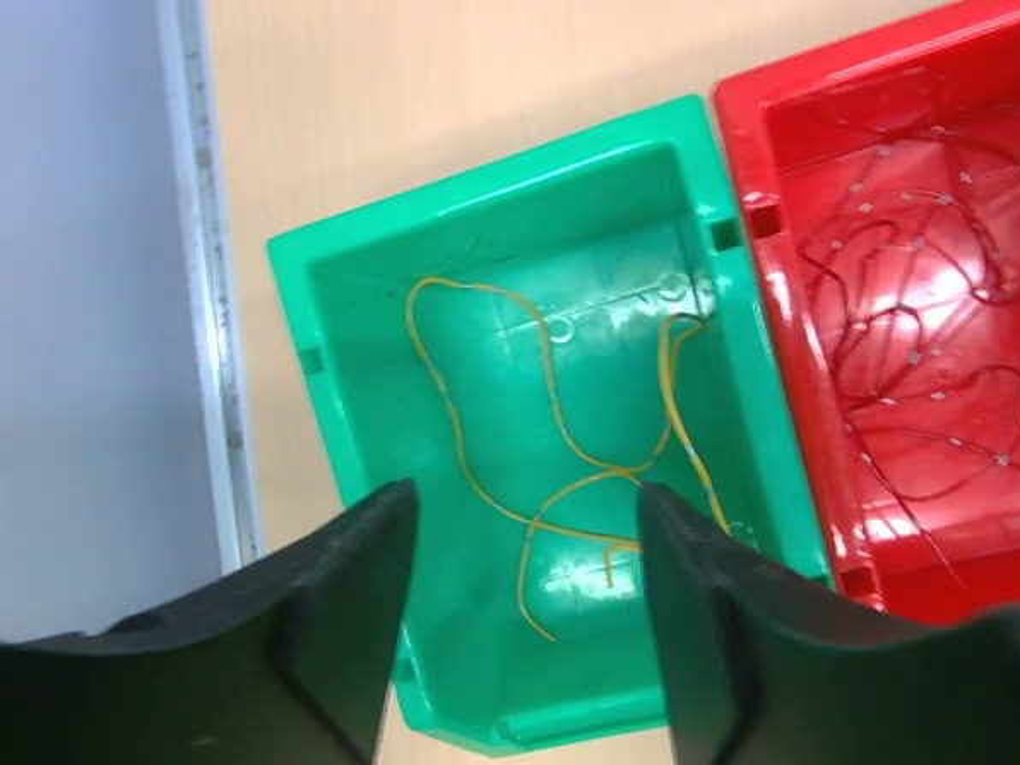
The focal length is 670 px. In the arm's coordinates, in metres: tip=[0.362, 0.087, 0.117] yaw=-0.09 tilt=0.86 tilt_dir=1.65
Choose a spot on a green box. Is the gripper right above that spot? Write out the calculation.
Green box: pixel (606, 223)
Going straight down, the gripper lands at: (587, 453)
Gap right in the picture ≈ 0.009 m
Gap up in the picture ≈ 0.077 m
Picture right, in the arm's axes = (cos(yaw), sin(yaw)) = (cos(-0.09), sin(-0.09)) = (0.996, -0.090)
Picture up, in the arm's axes = (-sin(yaw), cos(yaw)) = (0.090, 0.996)
Move = gap right × picture right + gap up × picture up = 0.009 × (0.996, -0.090) + 0.077 × (0.090, 0.996) = (0.016, 0.076) m
Goal = tip + move = (0.362, 0.087) + (0.016, 0.076) = (0.378, 0.163) m
Length of the move = √(0.016² + 0.076²) = 0.078 m
Lined up (within 0.02 m)? 0.078 ≥ 0.02, so no
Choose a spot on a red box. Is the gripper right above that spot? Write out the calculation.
Red box: pixel (914, 154)
Going straight down, the gripper lands at: (587, 453)
Gap right in the picture ≈ 0.108 m
Gap up in the picture ≈ 0.098 m
Picture right, in the arm's axes = (cos(yaw), sin(yaw)) = (cos(-0.09), sin(-0.09)) = (0.996, -0.090)
Picture up, in the arm's axes = (-sin(yaw), cos(yaw)) = (0.090, 0.996)
Move = gap right × picture right + gap up × picture up = 0.108 × (0.996, -0.090) + 0.098 × (0.090, 0.996) = (0.116, 0.088) m
Goal = tip + move = (0.362, 0.087) + (0.116, 0.088) = (0.478, 0.175) m
Length of the move = √(0.116² + 0.088²) = 0.146 m
Lined up (within 0.02 m)? 0.146 ≥ 0.02, so no
